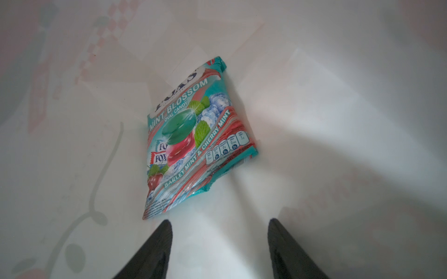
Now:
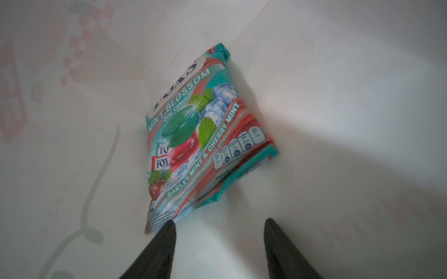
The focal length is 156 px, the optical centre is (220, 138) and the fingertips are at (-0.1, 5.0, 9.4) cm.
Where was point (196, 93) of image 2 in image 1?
[195, 99]
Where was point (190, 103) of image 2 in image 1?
[189, 107]
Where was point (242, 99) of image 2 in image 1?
[233, 107]
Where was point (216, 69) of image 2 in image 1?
[213, 79]
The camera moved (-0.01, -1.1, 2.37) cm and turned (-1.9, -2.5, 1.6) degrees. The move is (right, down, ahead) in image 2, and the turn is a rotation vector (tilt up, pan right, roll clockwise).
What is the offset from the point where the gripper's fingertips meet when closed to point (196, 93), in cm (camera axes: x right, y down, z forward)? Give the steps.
In image 1: (195, 99)
Lens distortion: small
With the camera's turn undone = (195, 99) rotated by (1.9, 2.5, -1.6) degrees = (201, 94)
Disparity in x = 201 − 196 = 5 px, too small to triangulate
Depth by eye ≈ 13.6 cm
Right of the camera ≈ -2.1 cm
Down from the camera ≈ -3.7 cm
From the fingertips = (right, down, depth) − fingertips = (-2.1, -3.7, 13.6) − (-0.1, 5.0, 9.4) = (-2.0, -8.7, 4.2) cm
Would closing now pinch that exact spot? no
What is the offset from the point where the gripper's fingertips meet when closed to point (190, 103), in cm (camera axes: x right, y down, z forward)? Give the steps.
In image 1: (189, 107)
Lens distortion: small
With the camera's turn undone = (189, 107) rotated by (1.9, 2.5, -1.6) degrees = (195, 103)
Disparity in x = 195 − 190 = 5 px, too small to triangulate
Depth by eye ≈ 13.9 cm
Right of the camera = (x − centre x) × depth / focal length = (190 − 220) × 13.9 / 156 = -2.7 cm
Down from the camera = (y − centre y) × depth / focal length = (103 − 138) × 13.9 / 156 = -3.1 cm
From the fingertips = (right, down, depth) − fingertips = (-2.7, -3.1, 13.9) − (-0.1, 5.0, 9.4) = (-2.6, -8.1, 4.5) cm
Would closing now pinch that exact spot? no
